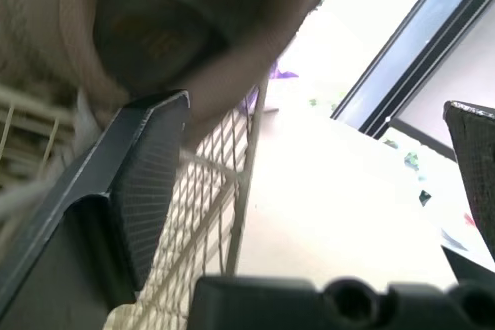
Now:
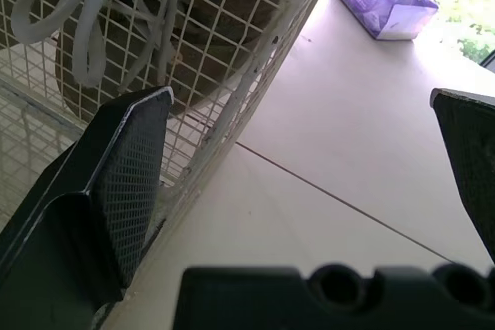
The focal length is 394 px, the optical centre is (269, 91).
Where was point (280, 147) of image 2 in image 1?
hidden
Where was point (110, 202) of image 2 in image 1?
on the gripper
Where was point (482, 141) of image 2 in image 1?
on the gripper
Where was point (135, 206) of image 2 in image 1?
on the gripper
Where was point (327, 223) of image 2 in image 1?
out of view
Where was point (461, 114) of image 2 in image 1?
on the gripper
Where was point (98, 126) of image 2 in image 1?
on the gripper
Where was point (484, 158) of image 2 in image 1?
on the gripper
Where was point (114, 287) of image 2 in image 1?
on the gripper
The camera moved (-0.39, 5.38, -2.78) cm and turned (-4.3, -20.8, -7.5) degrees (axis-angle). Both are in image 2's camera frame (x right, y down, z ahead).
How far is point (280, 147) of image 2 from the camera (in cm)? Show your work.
In image 1: hidden, so can't triangulate
Depth by eye: about 33.6 cm
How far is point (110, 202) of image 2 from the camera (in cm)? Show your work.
In image 1: it moves with the camera, so can't triangulate
Depth by eye: about 6.4 cm
